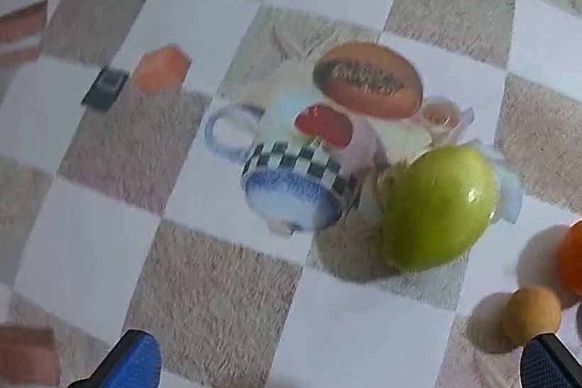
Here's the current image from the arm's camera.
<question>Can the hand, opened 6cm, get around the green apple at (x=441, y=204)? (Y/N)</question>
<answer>Y</answer>
